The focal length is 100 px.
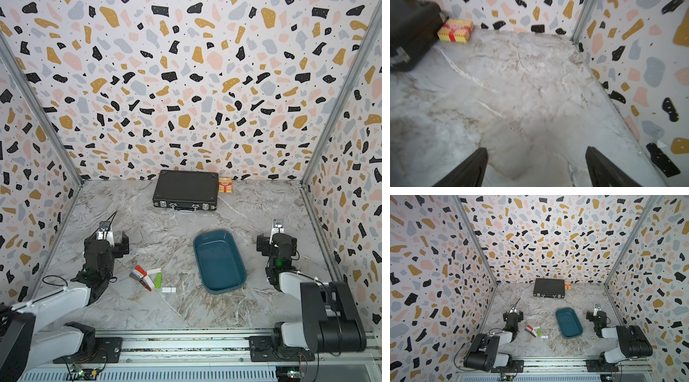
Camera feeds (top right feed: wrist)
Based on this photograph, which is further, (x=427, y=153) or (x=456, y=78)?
(x=456, y=78)

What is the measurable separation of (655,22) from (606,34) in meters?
0.121

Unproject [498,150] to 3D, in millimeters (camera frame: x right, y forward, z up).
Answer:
(-61, 162, -84)

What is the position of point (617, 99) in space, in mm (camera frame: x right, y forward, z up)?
(234, 304, -19)

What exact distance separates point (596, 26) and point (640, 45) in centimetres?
16.9

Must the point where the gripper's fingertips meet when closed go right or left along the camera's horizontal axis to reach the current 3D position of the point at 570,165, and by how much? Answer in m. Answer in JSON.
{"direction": "right", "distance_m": 0.052}

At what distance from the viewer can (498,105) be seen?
205mm

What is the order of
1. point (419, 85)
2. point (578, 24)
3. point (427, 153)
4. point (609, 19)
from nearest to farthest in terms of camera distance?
point (427, 153)
point (419, 85)
point (609, 19)
point (578, 24)

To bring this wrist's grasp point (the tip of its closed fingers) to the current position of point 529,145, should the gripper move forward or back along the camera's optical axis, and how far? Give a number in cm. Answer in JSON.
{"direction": "forward", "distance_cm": 7.8}

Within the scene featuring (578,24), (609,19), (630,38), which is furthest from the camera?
(578,24)

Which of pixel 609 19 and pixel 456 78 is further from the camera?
pixel 609 19

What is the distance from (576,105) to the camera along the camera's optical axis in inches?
9.20

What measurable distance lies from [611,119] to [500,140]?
22.8 centimetres

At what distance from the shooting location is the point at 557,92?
0.248 meters

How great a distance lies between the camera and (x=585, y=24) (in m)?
0.413

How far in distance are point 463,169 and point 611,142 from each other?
9.05 inches

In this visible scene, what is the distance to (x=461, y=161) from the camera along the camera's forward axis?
0.148 m

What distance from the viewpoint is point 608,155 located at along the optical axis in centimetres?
18.2

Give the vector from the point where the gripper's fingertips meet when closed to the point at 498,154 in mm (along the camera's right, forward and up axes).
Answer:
(-59, 64, -37)

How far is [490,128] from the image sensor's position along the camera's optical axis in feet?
0.585

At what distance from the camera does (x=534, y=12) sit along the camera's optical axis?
37.5 cm

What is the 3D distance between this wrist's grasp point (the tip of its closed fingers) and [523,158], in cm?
8.2

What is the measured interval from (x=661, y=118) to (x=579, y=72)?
19.2 centimetres

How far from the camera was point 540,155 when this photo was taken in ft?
0.547

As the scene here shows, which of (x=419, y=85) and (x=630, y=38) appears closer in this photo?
(x=419, y=85)

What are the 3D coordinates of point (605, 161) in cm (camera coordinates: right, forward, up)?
(4.8, 7.4, -4.5)

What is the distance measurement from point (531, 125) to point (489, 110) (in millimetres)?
83
